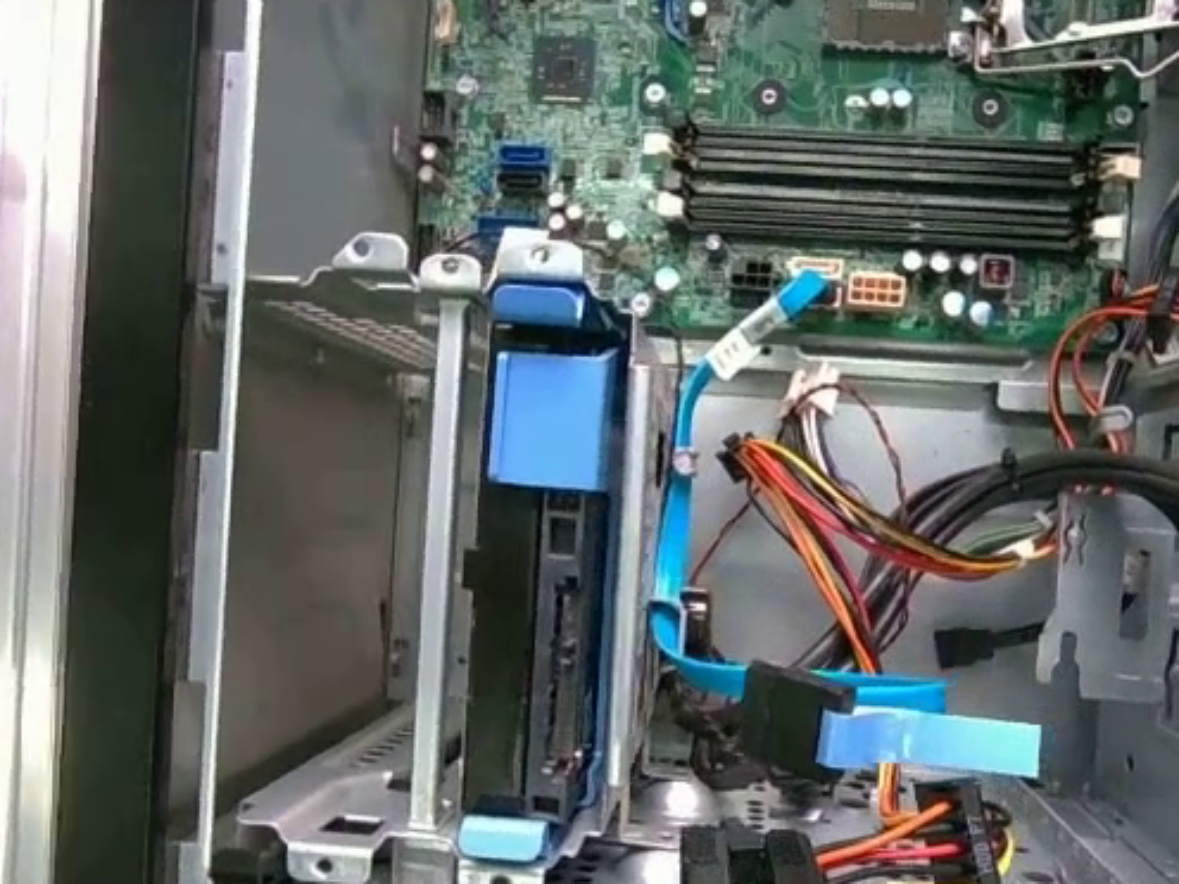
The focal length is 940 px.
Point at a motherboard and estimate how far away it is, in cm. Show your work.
Pixel: (730, 110)
Endpoints: (424, 120), (1135, 141)
Apparent span = √((1135 - 424)² + (141 - 120)²) = 711 px
Actual span ≈ 24.1 cm
Depth = focal length · actual span / apparent span = 940 · 24.1 / 711 = 31.9 cm
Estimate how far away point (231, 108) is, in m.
0.178
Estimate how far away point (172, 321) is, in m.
0.173
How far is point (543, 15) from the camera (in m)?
0.325
